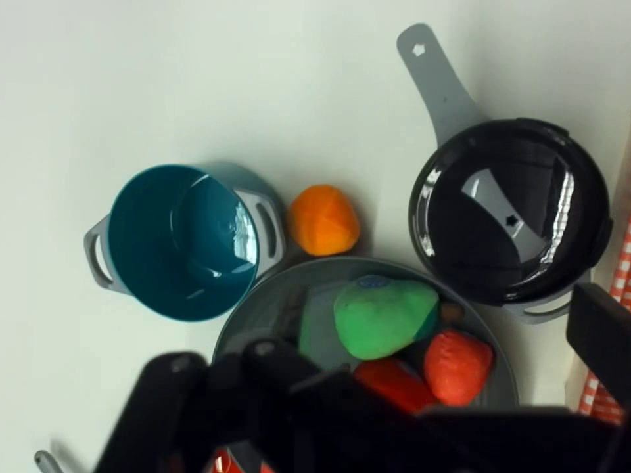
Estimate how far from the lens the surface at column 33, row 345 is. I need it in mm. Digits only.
496
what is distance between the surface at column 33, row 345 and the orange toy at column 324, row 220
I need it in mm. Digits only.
340
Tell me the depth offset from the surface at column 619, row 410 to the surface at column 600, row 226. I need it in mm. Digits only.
-70
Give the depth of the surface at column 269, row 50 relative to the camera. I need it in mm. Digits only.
382
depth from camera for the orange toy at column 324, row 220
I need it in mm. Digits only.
355
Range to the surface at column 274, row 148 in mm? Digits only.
398
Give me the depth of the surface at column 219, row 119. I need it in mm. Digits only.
404
